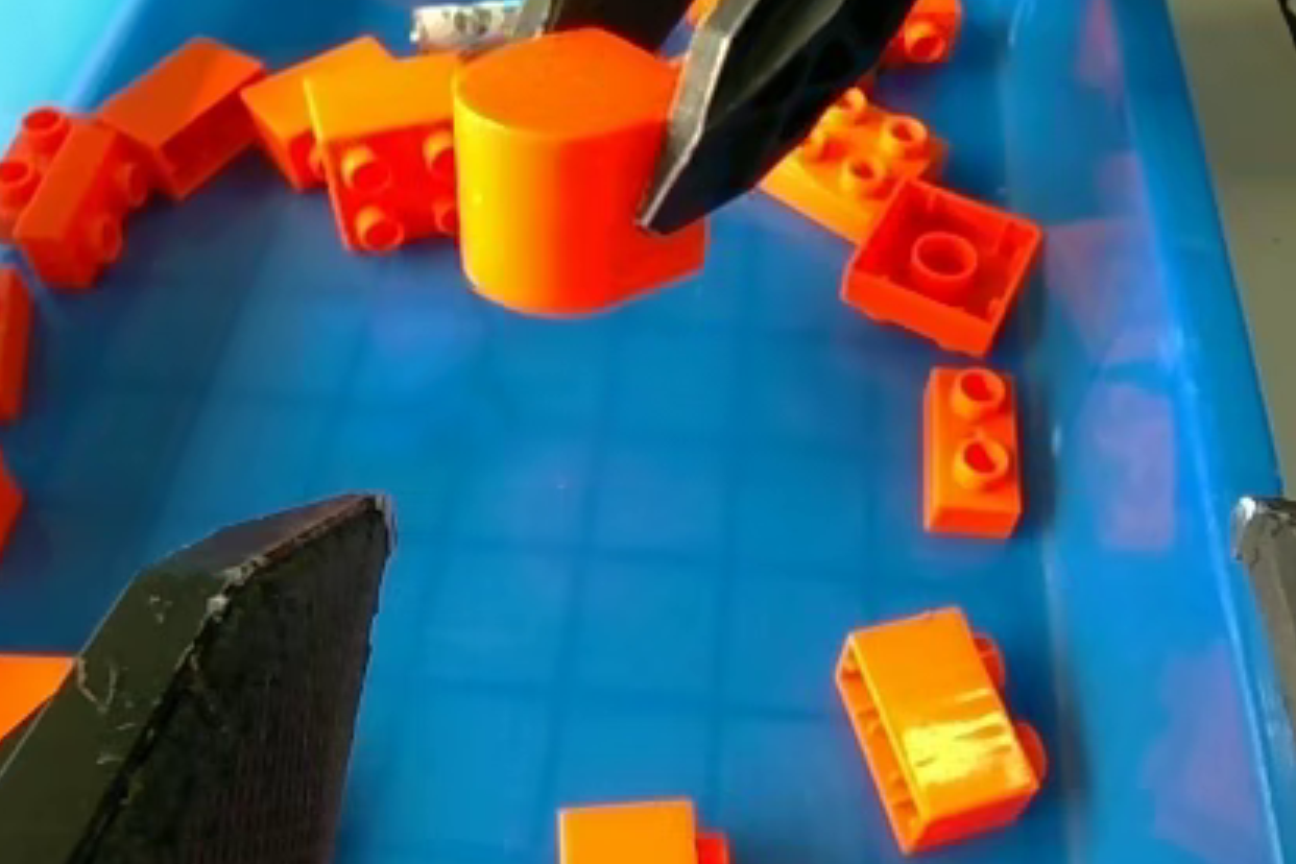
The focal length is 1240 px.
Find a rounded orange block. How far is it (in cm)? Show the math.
Position in the image: (561, 111)
Edges: (542, 39), (597, 309)
Size in pixels = sqrt((597 - 542)**2 + (309 - 39)**2) = 276 px
Real size ~ 4.1 cm
Depth = focal length * real size / size in pixels = 1240 * 4.1 / 276 = 18.4 cm
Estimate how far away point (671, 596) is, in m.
0.201
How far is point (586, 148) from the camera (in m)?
0.166
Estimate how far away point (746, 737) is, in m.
0.188
